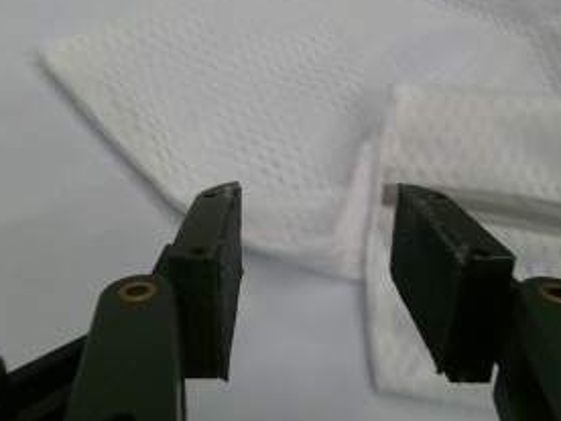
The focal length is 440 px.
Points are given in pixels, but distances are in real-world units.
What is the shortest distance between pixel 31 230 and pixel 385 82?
0.189 m

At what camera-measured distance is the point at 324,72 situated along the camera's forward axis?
0.773 ft

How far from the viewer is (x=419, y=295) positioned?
89 mm

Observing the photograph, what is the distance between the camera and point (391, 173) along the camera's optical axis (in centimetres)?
21.3

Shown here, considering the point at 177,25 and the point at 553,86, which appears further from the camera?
the point at 553,86

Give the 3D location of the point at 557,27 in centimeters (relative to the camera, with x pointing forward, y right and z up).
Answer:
(31.9, 20.0, 13.2)

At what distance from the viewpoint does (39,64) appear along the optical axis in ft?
0.627

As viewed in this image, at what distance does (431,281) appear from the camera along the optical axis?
0.085m

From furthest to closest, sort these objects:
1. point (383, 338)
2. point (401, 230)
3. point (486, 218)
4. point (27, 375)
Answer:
point (486, 218) → point (383, 338) → point (401, 230) → point (27, 375)

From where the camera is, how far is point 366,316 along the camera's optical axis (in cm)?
17.7

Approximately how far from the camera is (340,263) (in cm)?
18.2

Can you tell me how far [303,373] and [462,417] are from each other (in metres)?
0.065

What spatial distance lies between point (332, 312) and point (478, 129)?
0.134 m

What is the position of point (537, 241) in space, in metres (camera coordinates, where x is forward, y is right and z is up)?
(0.216, 0.126, -0.015)

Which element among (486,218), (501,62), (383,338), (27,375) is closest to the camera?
(27,375)

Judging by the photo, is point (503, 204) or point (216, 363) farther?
point (503, 204)

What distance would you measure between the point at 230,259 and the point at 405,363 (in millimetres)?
108

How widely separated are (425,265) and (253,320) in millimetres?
90

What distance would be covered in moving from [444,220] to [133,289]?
0.194 ft

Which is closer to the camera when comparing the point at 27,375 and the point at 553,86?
the point at 27,375

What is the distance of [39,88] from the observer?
18.5cm

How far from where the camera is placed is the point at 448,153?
227 mm

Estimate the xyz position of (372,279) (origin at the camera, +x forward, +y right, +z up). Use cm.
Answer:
(18.3, 3.8, -2.9)
